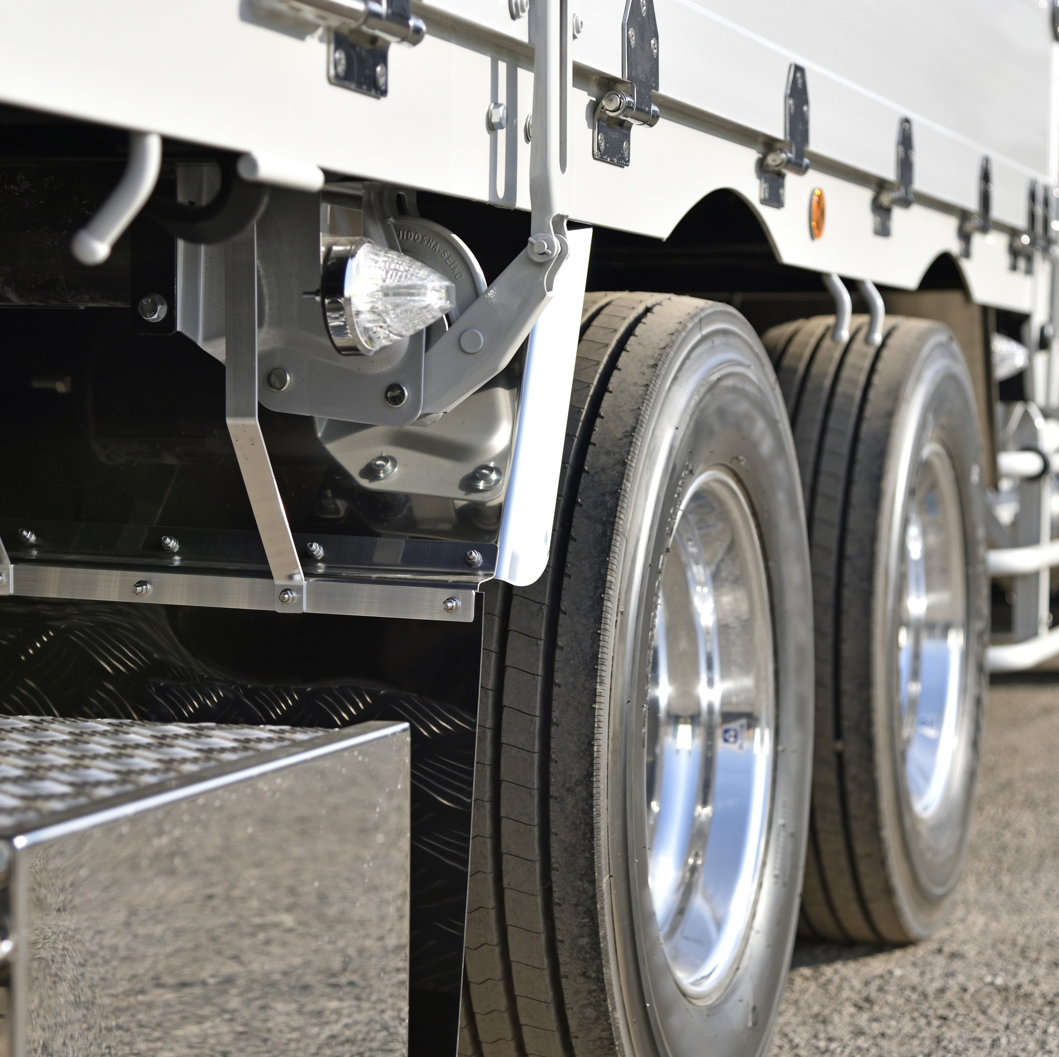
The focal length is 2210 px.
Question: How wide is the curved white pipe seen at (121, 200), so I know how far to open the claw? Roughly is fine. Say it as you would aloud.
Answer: three centimetres

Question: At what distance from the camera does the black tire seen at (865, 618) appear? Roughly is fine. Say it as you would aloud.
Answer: three hundred two centimetres

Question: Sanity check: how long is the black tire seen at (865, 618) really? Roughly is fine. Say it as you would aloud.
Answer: eighty-eight centimetres

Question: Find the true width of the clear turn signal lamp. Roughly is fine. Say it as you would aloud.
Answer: ten centimetres

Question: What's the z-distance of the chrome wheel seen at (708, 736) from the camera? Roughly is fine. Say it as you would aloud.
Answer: two hundred seventy-seven centimetres

